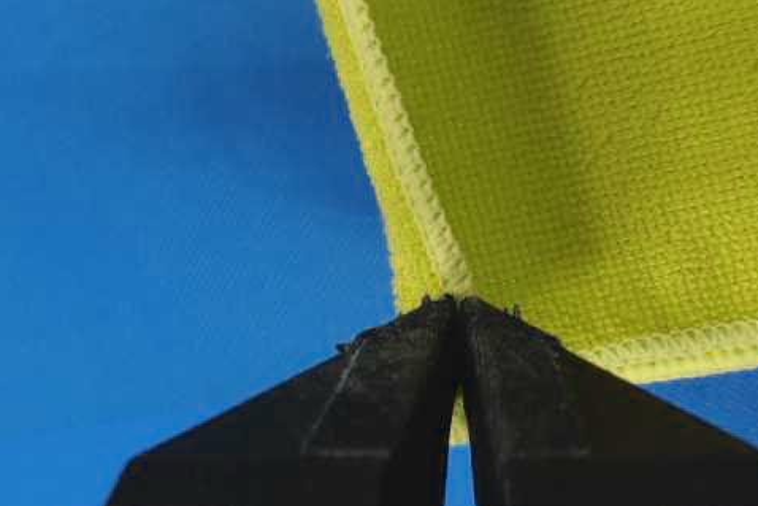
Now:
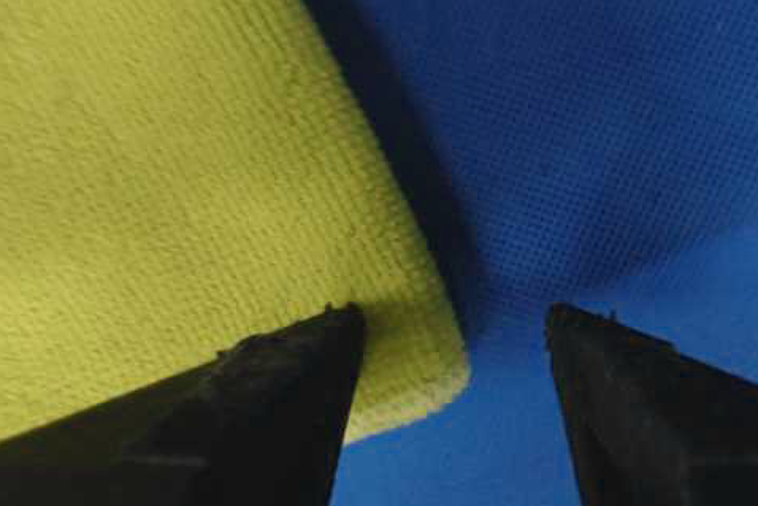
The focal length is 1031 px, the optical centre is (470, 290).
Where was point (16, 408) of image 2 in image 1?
[735, 199]
